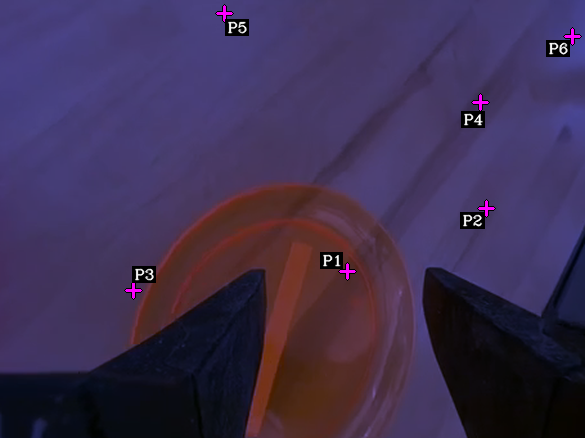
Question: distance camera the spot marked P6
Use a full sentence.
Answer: Seen from the camera, the spot marked P6 lies at a depth of 368 mm.

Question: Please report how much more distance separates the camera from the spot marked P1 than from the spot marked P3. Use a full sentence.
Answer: How much farther the spot marked P1 is than the spot marked P3 from the camera: 56 mm.

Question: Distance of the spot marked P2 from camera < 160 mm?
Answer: No.

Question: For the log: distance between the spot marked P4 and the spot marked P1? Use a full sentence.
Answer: The spot marked P4 and the spot marked P1 sit about 167 mm from each other.

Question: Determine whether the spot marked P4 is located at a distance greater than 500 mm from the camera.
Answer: No.

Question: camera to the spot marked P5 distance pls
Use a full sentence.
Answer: The spot marked P5 lies at roughly 194 mm from the camera.

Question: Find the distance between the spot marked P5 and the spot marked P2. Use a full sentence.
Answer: The actual distance between the spot marked P5 and the spot marked P2 is close to 218 mm.

